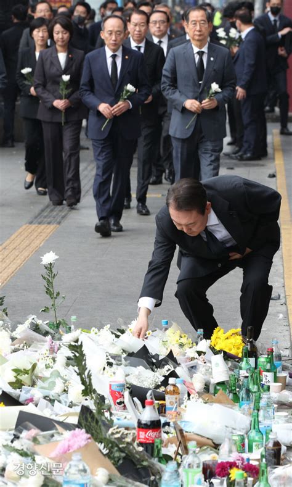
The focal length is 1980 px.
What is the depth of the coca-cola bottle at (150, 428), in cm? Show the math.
Edges: (149, 399), (149, 455)
True size ≈ 24.2 cm
Size in pixels = 455 - 399 = 56 px
Depth = focal length · true size / size in pixels = 1980 · 24.2 / 56 = 855.6 cm
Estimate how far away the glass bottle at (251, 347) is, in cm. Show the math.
Edges: (248, 327), (255, 369)
True size ≈ 24.7 cm
Size in pixels = √((255 - 248)² + (369 - 327)²) = 43 px
Depth = focal length · true size / size in pixels = 1980 · 24.7 / 43 = 1137.3 cm
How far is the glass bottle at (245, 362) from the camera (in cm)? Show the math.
Edges: (245, 345), (244, 376)
True size ≈ 17.1 cm
Size in pixels = √((245 - 244)² + (376 - 345)²) = 31 px
Depth = focal length · true size / size in pixels = 1980 · 17.1 / 31 = 1092.2 cm
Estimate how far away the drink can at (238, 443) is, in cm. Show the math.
Edges: (237, 432), (239, 453)
True size ≈ 9.2 cm
Size in pixels = √((239 - 237)² + (453 - 432)²) = 21 px
Depth = focal length · true size / size in pixels = 1980 · 9.2 / 21 = 867.4 cm
